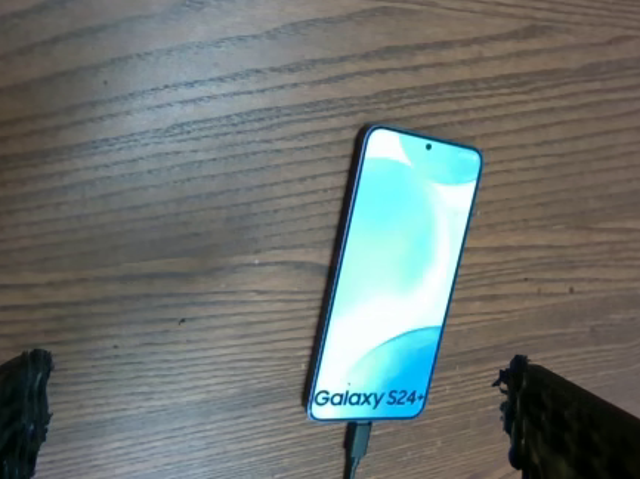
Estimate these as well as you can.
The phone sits 9.7 inches from the camera.
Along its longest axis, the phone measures 6.1 inches.
